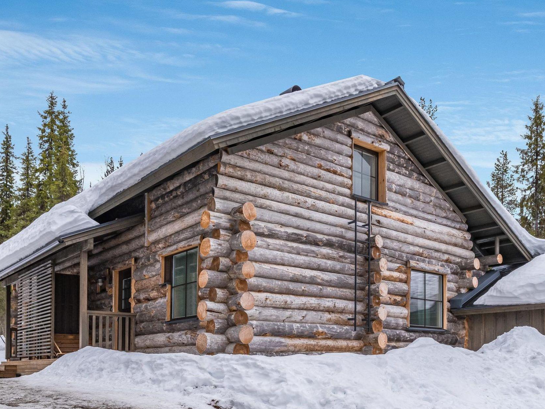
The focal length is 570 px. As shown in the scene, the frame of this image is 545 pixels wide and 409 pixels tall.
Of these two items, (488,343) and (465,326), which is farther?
(465,326)

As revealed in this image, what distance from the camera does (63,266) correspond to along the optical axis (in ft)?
52.0

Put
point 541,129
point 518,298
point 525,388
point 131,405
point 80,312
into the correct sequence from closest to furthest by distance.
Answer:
point 131,405, point 525,388, point 80,312, point 518,298, point 541,129

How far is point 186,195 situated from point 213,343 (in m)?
3.01

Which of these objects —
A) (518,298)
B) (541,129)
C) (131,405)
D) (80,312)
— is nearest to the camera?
(131,405)

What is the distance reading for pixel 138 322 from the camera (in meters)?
12.4

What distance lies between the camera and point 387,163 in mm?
14109

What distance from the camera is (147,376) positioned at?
29.7 ft

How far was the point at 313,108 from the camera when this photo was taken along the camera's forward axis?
1136cm

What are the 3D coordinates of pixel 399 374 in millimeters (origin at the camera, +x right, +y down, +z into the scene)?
(2018, 2691, 9098)

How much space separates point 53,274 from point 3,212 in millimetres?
28889

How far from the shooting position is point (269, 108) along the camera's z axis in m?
10.6

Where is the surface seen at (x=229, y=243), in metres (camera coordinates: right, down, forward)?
(-0.77, 0.69, 10.28)

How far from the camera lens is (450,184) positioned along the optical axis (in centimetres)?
1538

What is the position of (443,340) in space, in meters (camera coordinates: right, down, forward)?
(4.30, 3.43, 14.45)

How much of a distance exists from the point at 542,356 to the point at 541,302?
10.5 feet

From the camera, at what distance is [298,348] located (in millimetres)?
10907

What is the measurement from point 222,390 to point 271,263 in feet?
10.2

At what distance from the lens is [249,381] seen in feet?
26.8

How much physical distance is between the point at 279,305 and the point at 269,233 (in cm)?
135

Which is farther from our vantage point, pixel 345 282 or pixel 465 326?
pixel 465 326

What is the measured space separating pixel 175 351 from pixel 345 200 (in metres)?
4.86
